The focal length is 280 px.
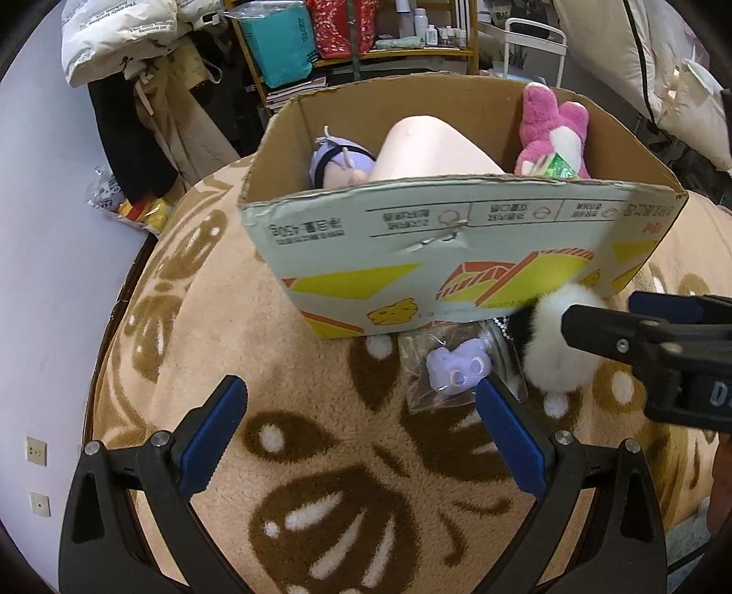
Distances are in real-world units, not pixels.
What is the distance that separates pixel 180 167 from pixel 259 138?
303mm

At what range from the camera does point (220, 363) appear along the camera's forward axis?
0.610ft

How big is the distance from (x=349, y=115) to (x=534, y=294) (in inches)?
7.00

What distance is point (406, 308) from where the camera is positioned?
0.485 ft

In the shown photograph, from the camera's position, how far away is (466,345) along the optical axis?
0.163 m

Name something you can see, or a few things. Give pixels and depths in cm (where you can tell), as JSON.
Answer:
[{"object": "tan fleece blanket", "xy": [219, 320], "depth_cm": 20.5}, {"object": "pale wall", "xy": [50, 256]}, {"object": "open cardboard box", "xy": [457, 237], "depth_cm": 10.2}, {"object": "lilac plush charm", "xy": [457, 365], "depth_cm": 15.5}, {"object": "white plush", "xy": [558, 347], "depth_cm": 11.4}]

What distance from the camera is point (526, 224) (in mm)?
95

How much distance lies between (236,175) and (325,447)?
0.355m

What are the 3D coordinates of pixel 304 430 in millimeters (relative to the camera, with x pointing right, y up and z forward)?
(-35, -80, 155)

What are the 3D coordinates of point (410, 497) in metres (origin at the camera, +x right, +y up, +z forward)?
(0.028, -0.116, 0.133)

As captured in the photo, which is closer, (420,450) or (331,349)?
(420,450)

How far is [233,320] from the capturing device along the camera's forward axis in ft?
0.662

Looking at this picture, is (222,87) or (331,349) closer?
(331,349)

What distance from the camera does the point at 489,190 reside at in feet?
0.264

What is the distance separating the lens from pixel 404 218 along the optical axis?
3.63 inches

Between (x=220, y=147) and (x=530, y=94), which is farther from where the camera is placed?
(x=220, y=147)

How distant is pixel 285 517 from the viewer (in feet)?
0.425

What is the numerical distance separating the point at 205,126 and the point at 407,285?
0.914 meters
